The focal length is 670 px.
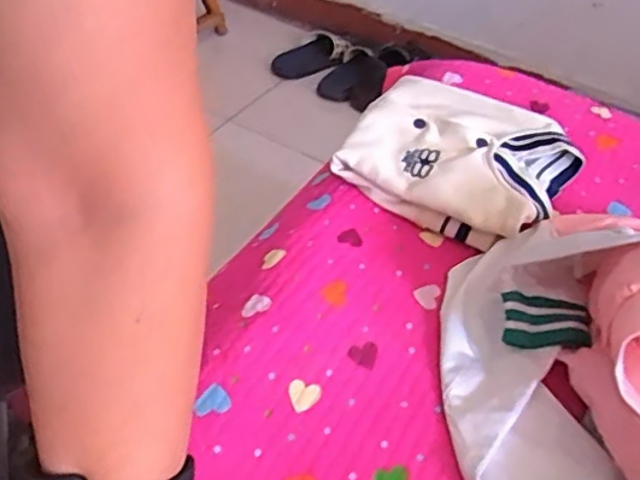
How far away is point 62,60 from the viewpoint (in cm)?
21.8

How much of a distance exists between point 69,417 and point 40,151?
10.8 centimetres

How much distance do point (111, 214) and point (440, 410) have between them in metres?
0.464

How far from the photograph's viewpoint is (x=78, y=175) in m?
0.242

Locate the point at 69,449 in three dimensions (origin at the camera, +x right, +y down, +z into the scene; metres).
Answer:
(-0.104, 0.086, 0.277)

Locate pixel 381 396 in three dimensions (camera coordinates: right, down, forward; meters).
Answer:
(0.058, 0.147, 0.636)

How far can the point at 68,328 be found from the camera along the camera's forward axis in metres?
0.263

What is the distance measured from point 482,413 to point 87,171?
0.480m

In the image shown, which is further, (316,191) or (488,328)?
(316,191)

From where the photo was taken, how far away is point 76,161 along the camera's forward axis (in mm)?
239

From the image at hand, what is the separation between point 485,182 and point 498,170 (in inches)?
1.25

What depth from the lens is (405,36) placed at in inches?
78.72

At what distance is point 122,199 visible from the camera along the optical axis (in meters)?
0.249

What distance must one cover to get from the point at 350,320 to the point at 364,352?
40 millimetres

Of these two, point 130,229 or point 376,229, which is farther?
point 376,229

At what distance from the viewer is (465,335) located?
2.274ft

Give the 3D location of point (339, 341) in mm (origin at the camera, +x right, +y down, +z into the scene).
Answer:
(19, 101, 671)

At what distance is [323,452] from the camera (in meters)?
0.589

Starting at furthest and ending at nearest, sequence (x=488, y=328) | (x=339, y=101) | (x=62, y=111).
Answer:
(x=339, y=101) > (x=488, y=328) > (x=62, y=111)

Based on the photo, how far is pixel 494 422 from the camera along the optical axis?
608 mm

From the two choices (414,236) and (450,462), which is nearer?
(450,462)

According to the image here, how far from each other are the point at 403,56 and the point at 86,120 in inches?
65.50

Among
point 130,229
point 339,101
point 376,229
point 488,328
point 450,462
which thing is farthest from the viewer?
point 339,101
